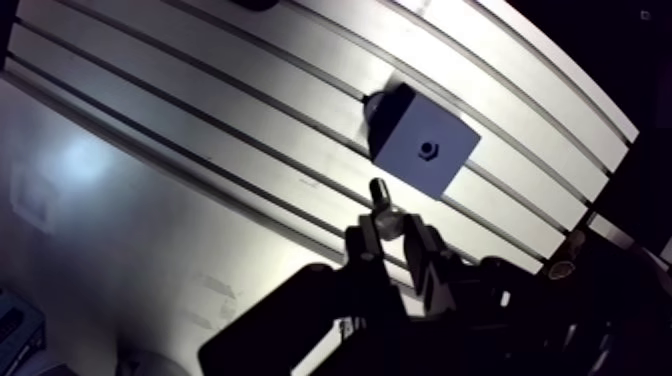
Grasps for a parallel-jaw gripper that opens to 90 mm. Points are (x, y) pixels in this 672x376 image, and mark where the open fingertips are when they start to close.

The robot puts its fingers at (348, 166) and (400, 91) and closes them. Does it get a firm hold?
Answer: No

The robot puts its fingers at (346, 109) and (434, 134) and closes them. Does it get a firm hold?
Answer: No

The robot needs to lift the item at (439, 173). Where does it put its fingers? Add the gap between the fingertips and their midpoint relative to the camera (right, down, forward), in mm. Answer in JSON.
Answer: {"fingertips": [[368, 160], [415, 81]], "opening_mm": 89, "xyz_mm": [66, -66, 353]}

